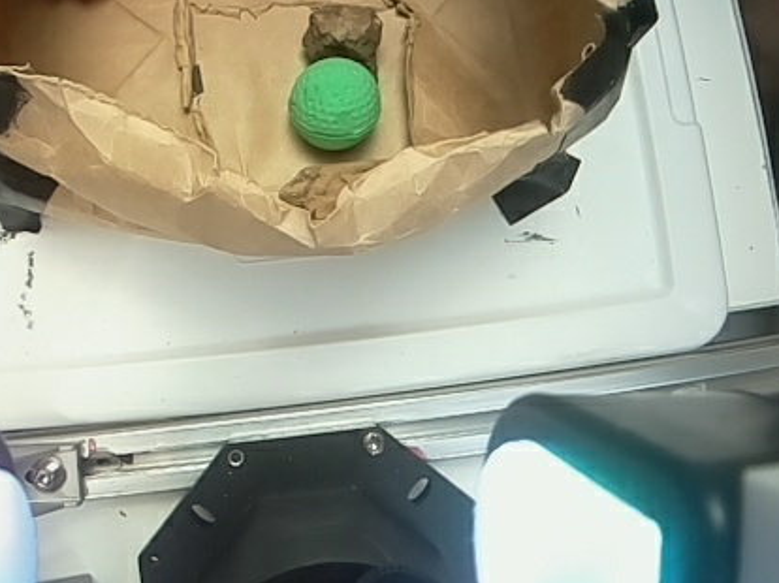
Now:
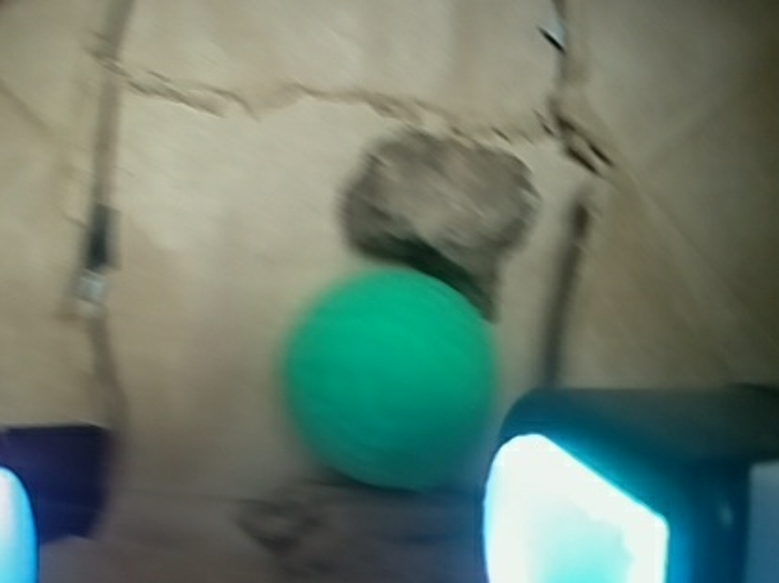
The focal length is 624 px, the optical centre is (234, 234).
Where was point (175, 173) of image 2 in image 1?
[225, 46]
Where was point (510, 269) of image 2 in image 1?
[381, 66]
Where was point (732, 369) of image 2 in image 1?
[488, 92]
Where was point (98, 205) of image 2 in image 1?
[192, 62]
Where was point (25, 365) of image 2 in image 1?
[169, 140]
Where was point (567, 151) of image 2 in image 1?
[397, 12]
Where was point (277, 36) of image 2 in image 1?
out of view
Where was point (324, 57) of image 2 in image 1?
out of view
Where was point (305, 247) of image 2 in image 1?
[289, 70]
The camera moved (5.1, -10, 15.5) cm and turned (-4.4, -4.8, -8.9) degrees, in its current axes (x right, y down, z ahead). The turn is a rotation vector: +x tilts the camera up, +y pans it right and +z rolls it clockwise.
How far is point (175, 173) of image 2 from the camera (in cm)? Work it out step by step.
Same point in image 1: (225, 46)
Lens distortion: small
With the camera's turn undone = (225, 46) rotated by (4.4, 4.8, 8.9) degrees = (312, -3)
Parallax in y = -3 - 173 = -176 px
Pixels from centre = -3 - 234 = -237 px
Depth = (focal length * move down - pixels from centre * move ahead) / parallax = (624 * (-10) - (-237) * 15.5) / (-176) = (-6240 - (-3673.5)) / (-176) = -2566.5 / (-176) = 14.6 cm
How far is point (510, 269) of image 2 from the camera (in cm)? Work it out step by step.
Same point in image 1: (381, 66)
Lens distortion: small
With the camera's turn undone = (381, 66) rotated by (4.4, 4.8, 8.9) degrees = (471, 39)
Parallax in y = 39 - 269 = -230 px
Pixels from centre = 39 - 234 = -195 px
Depth = (focal length * move down - pixels from centre * move ahead) / parallax = (624 * (-10) - (-195) * 15.5) / (-230) = (-6240 - (-3022.5)) / (-230) = -3217.5 / (-230) = 14.0 cm
